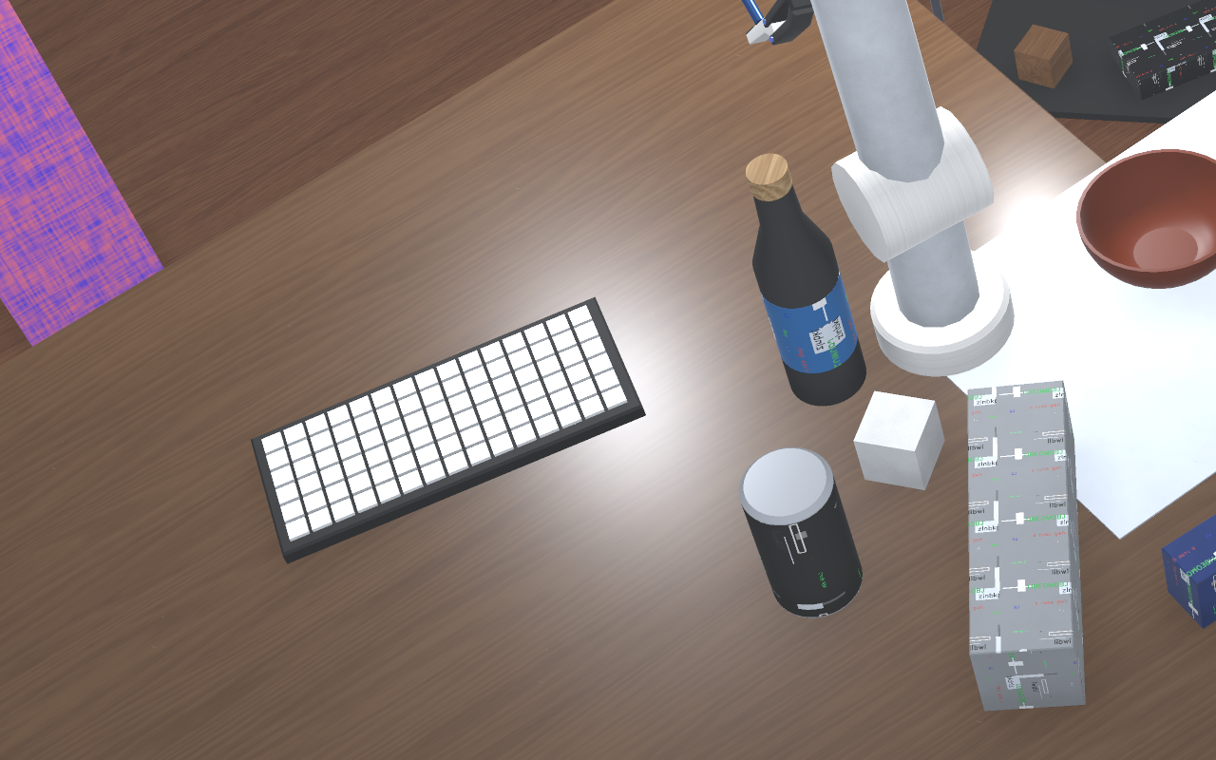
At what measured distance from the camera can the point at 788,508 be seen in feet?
5.59

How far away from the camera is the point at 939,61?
2.12 m

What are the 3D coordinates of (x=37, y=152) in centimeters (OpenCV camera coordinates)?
(-70.5, -28.1, 310.7)

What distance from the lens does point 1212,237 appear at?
1909mm

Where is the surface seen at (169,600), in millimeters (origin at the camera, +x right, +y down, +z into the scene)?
(-341, 172, 1956)

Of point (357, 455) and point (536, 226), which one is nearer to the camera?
point (357, 455)

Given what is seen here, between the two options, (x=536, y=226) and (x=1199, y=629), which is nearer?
(x=1199, y=629)

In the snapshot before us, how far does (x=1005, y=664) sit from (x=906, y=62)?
41.2cm

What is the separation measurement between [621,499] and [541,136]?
41.7cm

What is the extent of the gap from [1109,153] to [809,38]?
1.00 metres

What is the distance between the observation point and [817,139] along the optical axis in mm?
2096

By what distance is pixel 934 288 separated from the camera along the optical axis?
1851 millimetres

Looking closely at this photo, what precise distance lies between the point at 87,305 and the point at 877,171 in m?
1.75

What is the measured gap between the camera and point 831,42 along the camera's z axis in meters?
1.70

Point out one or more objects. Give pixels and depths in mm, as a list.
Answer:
- keyboard (444, 429): 1973 mm
- bottle (803, 291): 1813 mm

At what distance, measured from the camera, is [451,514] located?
1.94 meters

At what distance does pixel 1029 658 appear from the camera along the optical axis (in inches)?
65.01

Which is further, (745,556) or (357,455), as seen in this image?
(357,455)
